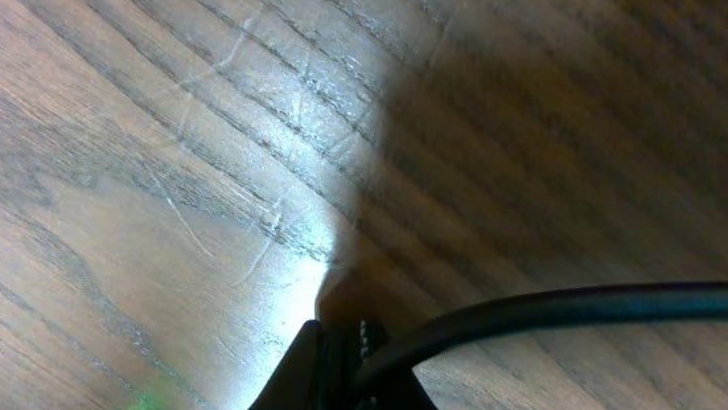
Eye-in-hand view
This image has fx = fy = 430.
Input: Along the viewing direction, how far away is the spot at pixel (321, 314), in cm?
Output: That's 9.5 cm.
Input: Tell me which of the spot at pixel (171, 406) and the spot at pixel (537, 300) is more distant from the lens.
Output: Looks like the spot at pixel (171, 406).
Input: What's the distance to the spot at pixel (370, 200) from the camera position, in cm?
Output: I'd say 8.0 cm.
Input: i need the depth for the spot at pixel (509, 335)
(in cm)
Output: 8.8 cm.
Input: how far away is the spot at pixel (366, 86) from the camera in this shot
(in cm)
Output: Estimated at 7.1 cm.
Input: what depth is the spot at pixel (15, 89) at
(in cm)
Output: 8.6 cm.
